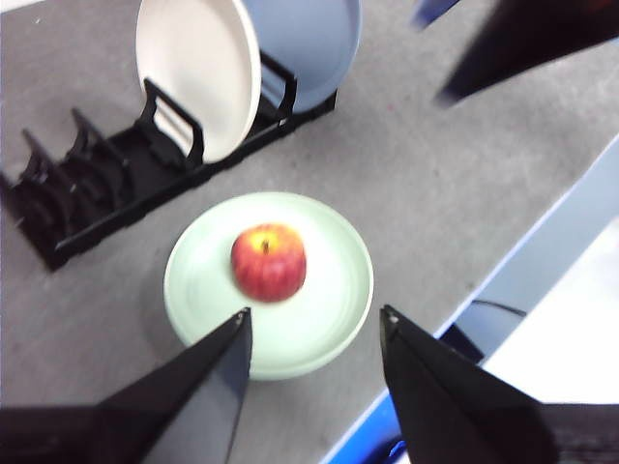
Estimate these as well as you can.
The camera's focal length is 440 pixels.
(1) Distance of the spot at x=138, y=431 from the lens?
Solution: 65 mm
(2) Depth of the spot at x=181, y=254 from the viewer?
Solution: 433 mm
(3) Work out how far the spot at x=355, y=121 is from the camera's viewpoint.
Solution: 596 mm
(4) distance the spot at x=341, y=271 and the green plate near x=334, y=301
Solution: 34 mm
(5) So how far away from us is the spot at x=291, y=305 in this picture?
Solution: 429 mm
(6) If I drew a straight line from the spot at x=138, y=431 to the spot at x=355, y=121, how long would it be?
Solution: 566 mm
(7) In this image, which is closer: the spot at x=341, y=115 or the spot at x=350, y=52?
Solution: the spot at x=350, y=52
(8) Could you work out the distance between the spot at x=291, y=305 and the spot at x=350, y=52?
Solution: 292 mm
